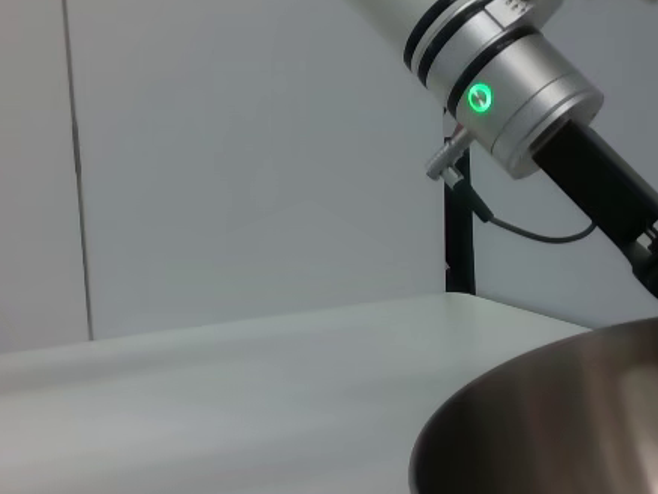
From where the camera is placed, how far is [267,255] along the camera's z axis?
950mm

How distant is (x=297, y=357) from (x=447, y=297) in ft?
0.96

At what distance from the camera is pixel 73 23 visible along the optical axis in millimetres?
829

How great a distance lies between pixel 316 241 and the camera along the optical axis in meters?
0.97

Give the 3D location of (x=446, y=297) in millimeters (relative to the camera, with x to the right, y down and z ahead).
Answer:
(133, 57, 1038)

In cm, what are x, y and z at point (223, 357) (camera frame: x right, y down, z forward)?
(-9.3, 9.8, 80.5)

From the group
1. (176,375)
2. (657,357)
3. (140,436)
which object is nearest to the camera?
(657,357)

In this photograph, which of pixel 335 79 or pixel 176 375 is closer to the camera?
pixel 176 375

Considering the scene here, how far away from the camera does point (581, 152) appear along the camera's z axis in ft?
1.48

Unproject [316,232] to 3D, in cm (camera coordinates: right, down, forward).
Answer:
(-1.3, -1.5, 97.1)

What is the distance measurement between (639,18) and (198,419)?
0.48 metres

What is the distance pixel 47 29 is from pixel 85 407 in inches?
13.90

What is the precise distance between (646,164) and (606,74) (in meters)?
0.09

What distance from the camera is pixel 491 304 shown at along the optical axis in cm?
99.5

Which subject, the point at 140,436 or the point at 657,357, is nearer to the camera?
the point at 657,357

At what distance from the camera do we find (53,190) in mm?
845

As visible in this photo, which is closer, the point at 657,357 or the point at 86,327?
the point at 657,357

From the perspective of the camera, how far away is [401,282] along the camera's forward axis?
1.02 metres

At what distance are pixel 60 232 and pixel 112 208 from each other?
0.171 ft

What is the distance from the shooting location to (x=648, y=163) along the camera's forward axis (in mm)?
770

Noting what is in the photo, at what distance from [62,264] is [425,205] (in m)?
0.40

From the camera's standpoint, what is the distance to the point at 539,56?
465 mm

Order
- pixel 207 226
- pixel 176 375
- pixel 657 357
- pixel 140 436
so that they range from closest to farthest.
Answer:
pixel 657 357
pixel 140 436
pixel 176 375
pixel 207 226
